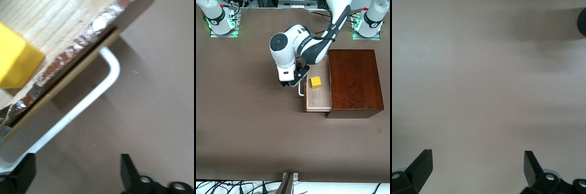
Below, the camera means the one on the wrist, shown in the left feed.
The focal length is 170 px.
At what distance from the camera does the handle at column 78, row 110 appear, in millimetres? 160 mm from the camera.
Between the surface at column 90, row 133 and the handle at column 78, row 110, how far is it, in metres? Just about 0.158 m.
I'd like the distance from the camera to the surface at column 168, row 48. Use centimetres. Its depth is about 29.6 cm.
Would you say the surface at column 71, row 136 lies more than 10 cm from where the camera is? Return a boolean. True
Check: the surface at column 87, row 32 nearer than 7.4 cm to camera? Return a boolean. False
